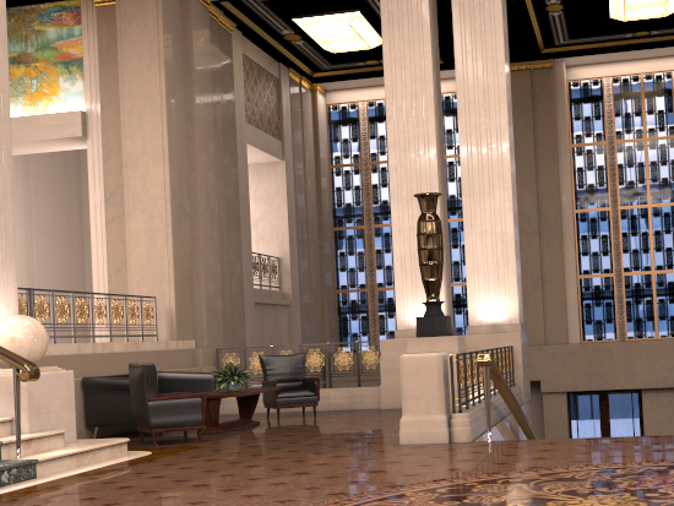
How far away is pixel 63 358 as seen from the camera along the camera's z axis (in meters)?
12.0

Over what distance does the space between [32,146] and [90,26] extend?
2.07 m

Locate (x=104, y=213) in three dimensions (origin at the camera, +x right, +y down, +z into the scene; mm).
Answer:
(-3471, -577, 16440)

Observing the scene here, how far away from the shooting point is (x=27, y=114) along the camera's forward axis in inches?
665

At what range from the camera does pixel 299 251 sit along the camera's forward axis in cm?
2121

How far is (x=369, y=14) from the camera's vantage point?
18586 mm

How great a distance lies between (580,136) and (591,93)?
35.2 inches

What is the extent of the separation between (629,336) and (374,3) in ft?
27.8

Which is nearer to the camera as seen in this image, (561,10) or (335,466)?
(335,466)

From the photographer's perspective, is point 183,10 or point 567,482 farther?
point 183,10

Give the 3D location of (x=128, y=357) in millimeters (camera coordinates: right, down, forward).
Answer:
(-2601, 1306, 13575)

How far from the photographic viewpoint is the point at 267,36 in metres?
19.6

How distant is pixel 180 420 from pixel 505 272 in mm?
5670

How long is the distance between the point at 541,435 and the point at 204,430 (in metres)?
10.9

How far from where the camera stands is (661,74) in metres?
21.6

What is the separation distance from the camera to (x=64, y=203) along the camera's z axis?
23974 millimetres

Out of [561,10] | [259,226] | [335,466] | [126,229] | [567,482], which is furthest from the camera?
[259,226]

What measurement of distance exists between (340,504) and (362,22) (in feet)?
44.6

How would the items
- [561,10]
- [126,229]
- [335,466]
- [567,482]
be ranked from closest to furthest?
[567,482] → [335,466] → [126,229] → [561,10]

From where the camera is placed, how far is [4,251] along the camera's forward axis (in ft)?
36.8

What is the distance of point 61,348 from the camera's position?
39.8 feet

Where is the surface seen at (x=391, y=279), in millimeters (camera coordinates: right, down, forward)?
(1155, 573, 22713)

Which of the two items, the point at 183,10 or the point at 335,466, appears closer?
the point at 335,466
